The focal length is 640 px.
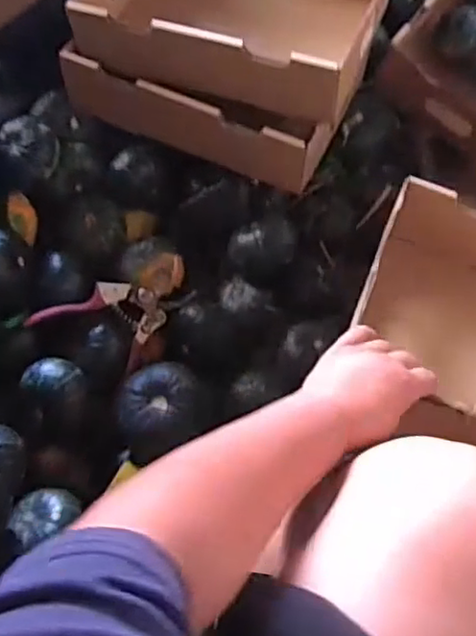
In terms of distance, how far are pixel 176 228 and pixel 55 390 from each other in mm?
281

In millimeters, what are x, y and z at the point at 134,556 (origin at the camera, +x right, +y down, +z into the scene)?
(-48, 112, 312)

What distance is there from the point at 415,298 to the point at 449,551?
44.5 cm

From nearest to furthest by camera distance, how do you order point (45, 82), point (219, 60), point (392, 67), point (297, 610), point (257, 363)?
point (297, 610) < point (219, 60) < point (257, 363) < point (392, 67) < point (45, 82)

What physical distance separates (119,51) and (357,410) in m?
0.532

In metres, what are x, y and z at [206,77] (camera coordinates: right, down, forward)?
(-0.037, -0.283, 0.745)

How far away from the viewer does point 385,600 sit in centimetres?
36.3

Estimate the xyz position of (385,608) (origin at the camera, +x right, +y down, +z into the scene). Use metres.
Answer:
(0.082, 0.160, 0.361)

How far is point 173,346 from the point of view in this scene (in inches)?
32.13

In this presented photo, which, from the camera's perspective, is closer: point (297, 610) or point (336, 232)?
point (297, 610)

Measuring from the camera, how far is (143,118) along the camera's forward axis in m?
0.827

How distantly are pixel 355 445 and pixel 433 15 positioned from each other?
794 mm

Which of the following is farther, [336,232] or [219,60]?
[336,232]

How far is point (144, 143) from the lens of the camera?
848 millimetres

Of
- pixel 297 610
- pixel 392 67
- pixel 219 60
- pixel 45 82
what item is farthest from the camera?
pixel 45 82

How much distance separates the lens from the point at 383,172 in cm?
93.0

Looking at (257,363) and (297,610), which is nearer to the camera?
(297,610)

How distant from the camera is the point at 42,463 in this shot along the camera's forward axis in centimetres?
76.4

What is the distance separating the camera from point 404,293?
0.772m

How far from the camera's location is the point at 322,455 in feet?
1.444

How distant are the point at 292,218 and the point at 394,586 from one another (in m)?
0.615

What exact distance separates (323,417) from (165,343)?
0.401 m

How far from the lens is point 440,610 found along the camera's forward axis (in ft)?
1.168
